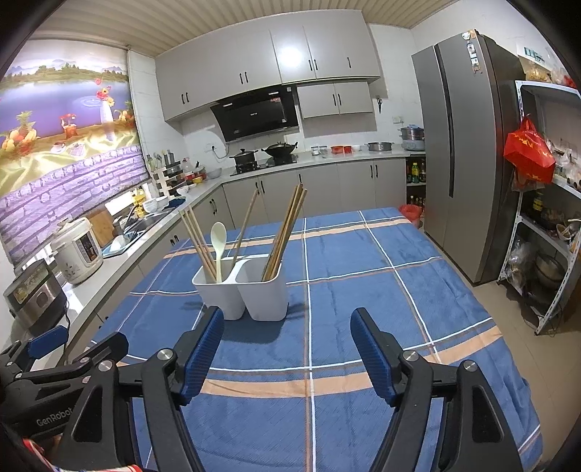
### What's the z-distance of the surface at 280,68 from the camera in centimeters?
About 170.4 centimetres

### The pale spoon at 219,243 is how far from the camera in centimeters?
About 41.2 centimetres

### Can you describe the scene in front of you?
You are in a kitchen, facing a table covered with a blue striped cloth, on which a white holder stands with chopsticks and a pale spoon in it. Behind it, a counter with pots and appliances runs along the walls beneath grey cabinets. A tall dark grey fridge and a metal shelf rack are on the right, and a patterned curtain hangs on the left.

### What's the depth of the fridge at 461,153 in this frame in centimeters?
About 107.6 centimetres

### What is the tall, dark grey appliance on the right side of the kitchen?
A fridge

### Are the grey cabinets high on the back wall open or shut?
Shut

